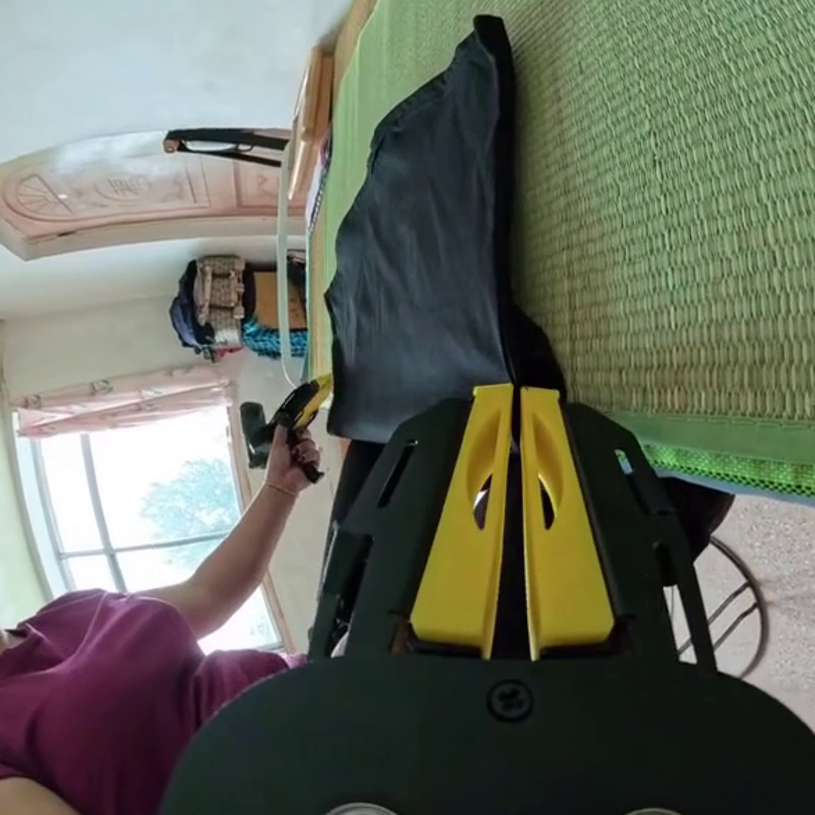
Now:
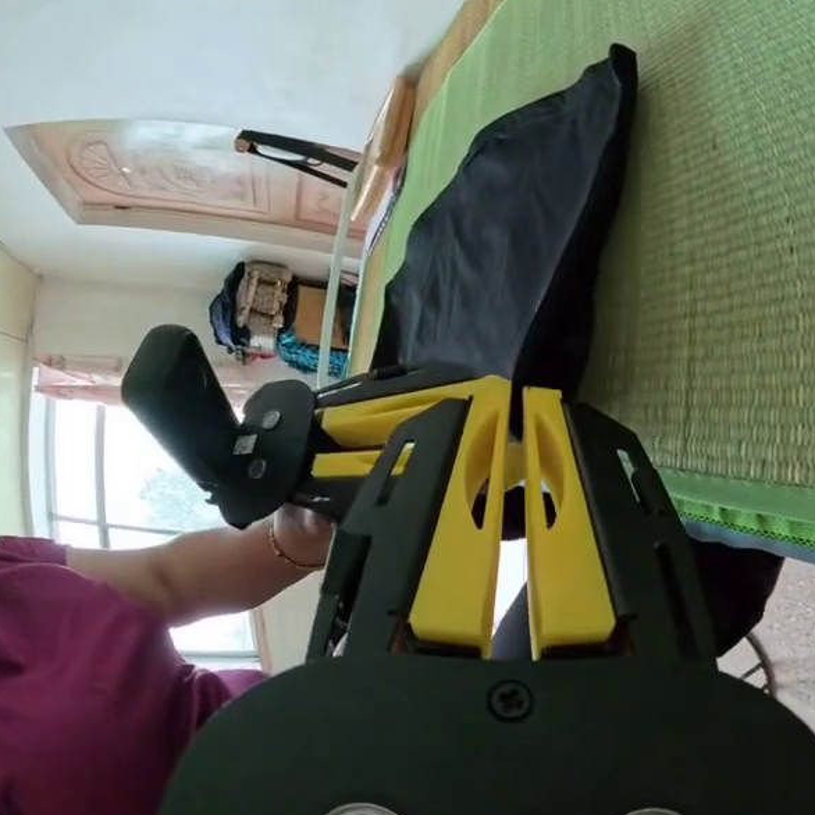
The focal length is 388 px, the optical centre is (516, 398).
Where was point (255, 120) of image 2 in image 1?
[180, 118]
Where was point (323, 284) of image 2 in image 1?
[274, 267]
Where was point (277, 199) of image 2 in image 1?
[216, 190]
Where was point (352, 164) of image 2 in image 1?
[282, 142]
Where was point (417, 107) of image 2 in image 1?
[336, 75]
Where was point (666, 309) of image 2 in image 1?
[547, 246]
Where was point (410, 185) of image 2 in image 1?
[336, 165]
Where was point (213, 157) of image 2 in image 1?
[146, 164]
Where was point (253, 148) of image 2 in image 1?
[183, 146]
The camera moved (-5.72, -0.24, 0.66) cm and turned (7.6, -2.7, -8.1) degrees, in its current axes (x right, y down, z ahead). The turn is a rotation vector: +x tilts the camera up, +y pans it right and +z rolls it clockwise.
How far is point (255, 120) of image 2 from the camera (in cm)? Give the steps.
Same point in image 1: (180, 118)
Lens distortion: too large to triangulate
Depth by eye ≈ 120.5 cm
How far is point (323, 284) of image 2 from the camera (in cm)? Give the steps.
Same point in image 1: (274, 267)
Lens distortion: too large to triangulate
Depth by eye ≈ 309.2 cm
